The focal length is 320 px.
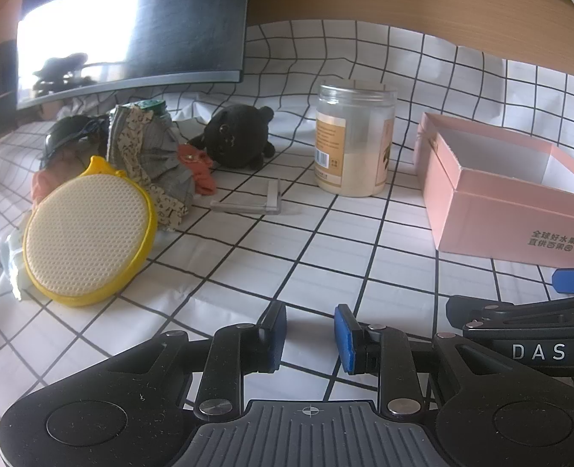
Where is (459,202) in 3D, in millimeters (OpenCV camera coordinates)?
(118, -22, 197)

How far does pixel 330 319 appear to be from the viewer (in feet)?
0.56

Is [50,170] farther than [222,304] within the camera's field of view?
Yes

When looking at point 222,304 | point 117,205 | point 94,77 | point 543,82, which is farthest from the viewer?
point 94,77

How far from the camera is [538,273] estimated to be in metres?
0.20

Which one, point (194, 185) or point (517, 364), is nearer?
point (517, 364)

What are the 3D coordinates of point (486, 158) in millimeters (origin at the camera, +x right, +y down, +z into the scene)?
(250, -96, 338)

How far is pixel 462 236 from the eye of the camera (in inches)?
8.26

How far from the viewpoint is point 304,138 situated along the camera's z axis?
412mm

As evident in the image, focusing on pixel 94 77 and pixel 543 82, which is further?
pixel 94 77

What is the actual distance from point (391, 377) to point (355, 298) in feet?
0.39

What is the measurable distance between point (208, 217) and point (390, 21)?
37.8 cm

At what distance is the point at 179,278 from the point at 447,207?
0.19 m

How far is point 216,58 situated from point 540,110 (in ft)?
1.48

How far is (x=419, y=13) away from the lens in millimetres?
349

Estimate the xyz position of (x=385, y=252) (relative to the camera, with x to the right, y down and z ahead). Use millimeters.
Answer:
(71, 13, 223)

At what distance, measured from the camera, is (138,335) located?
16.0cm

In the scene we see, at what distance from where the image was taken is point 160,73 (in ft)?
1.32

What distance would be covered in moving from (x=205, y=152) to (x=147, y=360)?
27.4cm

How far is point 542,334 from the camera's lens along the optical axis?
0.09m

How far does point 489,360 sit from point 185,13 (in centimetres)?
47.5

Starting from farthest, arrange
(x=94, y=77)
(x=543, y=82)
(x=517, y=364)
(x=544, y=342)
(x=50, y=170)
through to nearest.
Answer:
1. (x=94, y=77)
2. (x=543, y=82)
3. (x=50, y=170)
4. (x=544, y=342)
5. (x=517, y=364)

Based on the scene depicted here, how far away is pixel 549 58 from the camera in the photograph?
11.40 inches
